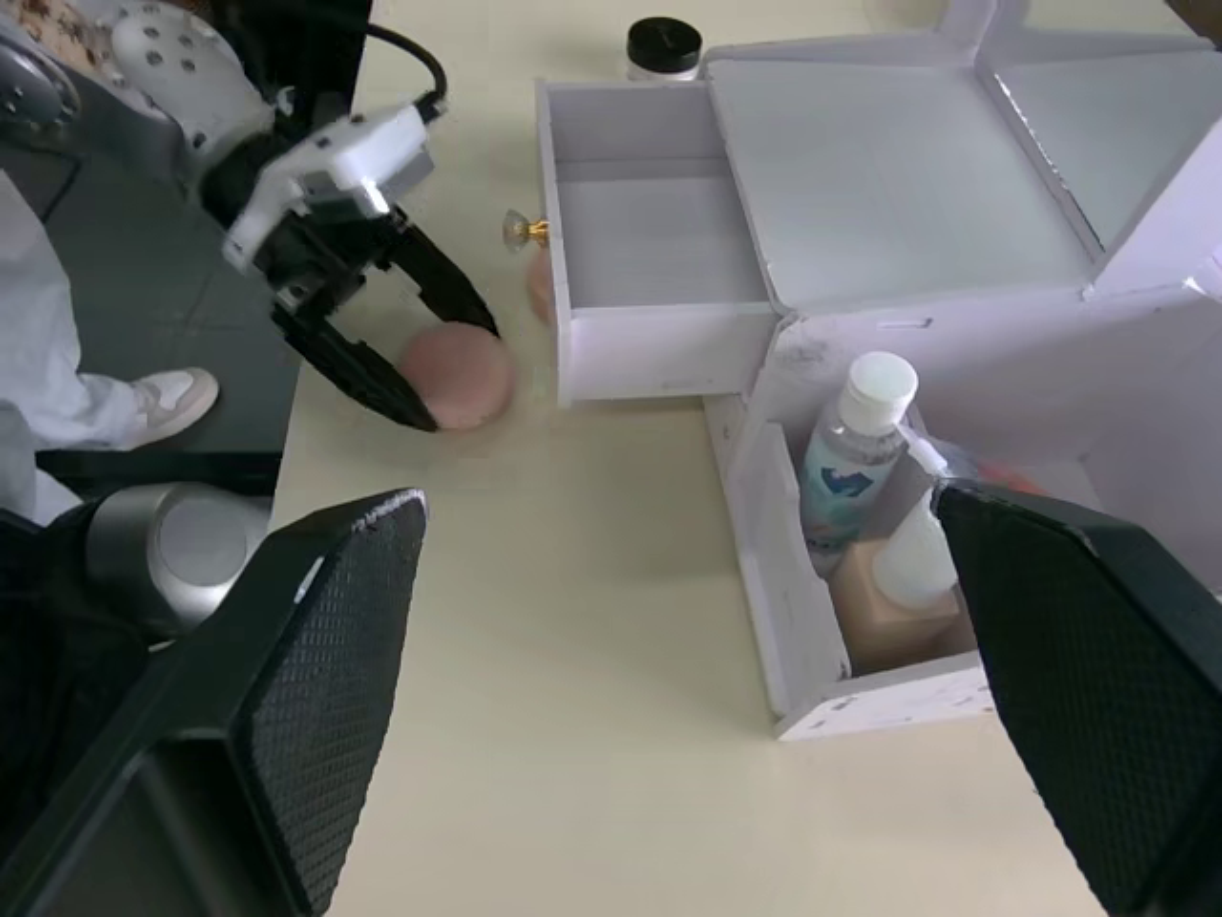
(1) Using screen coordinates where y increases downward, is the dy needed to move a cursor from the white cap seen at x=881, y=390 to the beige bottle seen at x=892, y=587 negative or positive?
a. positive
b. negative
Solution: a
(2) Which side should I shove the beige bottle seen at x=892, y=587 from, right or left, so it slides out of the frame across the closer side edge?
a. right
b. left
Solution: b
(3) If this photo were cropped to just its left half, would most of the beige bottle seen at x=892, y=587 survive the crop?
a. no
b. yes
Solution: a
